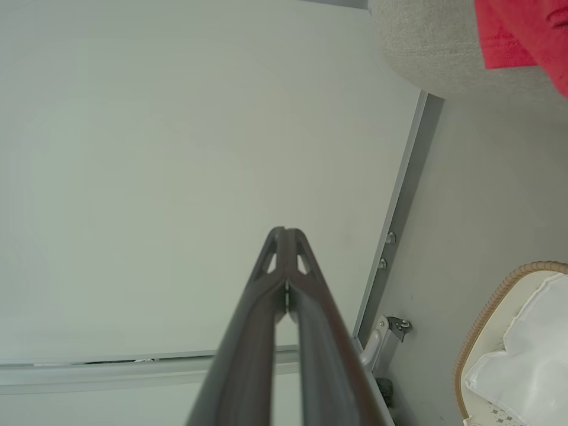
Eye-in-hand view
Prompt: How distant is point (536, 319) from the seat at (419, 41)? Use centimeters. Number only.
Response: 38.5

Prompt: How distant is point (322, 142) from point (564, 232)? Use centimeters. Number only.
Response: 44.7

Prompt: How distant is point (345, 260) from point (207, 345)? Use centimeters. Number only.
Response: 50.4

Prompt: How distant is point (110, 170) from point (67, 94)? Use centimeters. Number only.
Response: 16.1

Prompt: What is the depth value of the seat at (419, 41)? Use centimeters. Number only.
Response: 25.8

